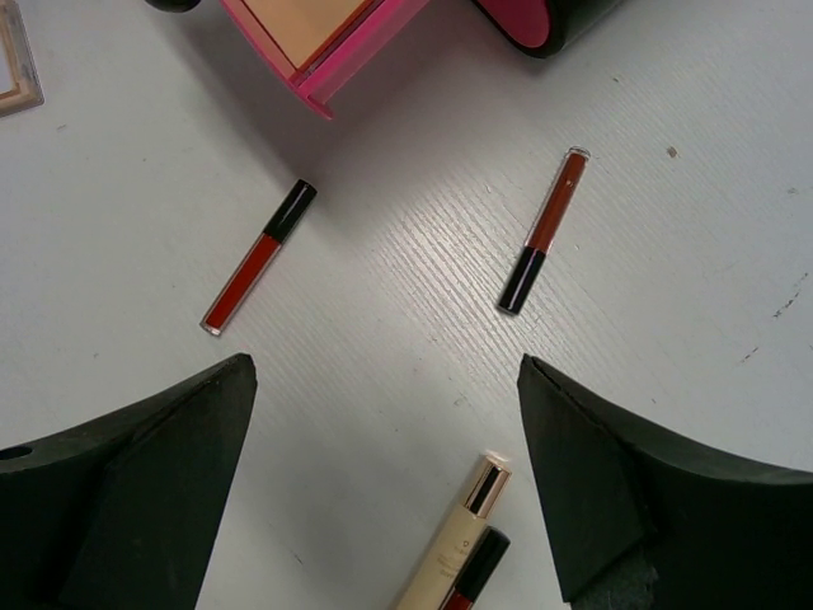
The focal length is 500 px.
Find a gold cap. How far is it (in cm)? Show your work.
Position in the image: (492, 475)
Edges: (472, 512), (499, 463)
Span in the image = sqrt((499 - 472)^2 + (512 - 463)^2) = 56 px
Real span: about 3.1 cm
Distance from the camera = focal length * real span / span in the image = 500 * 3.1 / 56 = 27.7 cm
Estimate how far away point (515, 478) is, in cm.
28.6
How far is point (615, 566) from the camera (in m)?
0.083
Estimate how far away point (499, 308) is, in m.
0.293
